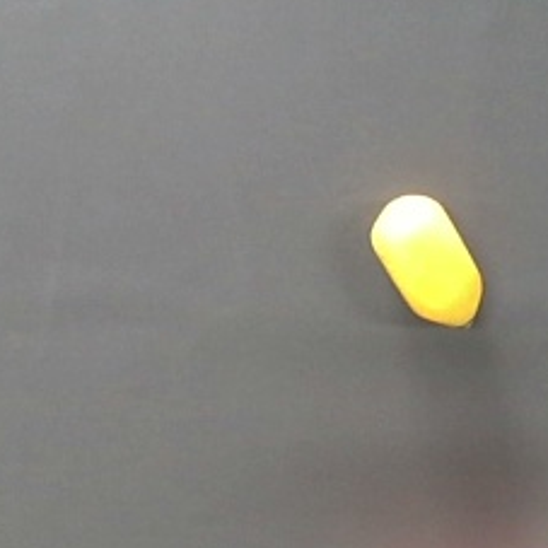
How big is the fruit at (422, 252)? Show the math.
Physical size ≈ 8.8 cm
Edge pixels: (391, 199), (465, 323)
Size in pixels = √((465 - 391)² + (323 - 199)²) = 144 px
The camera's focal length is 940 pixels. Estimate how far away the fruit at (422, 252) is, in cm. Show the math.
Depth = focal length · physical size / size in pixels = 940 · 8.8 / 144 = 57.4 cm
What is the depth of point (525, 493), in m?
0.613
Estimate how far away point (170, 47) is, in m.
0.551
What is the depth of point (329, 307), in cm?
58.9
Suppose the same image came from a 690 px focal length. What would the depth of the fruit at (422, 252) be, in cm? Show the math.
Depth = focal length · physical size / size in pixels = 690 · 8.8 / 144 = 42.2 cm
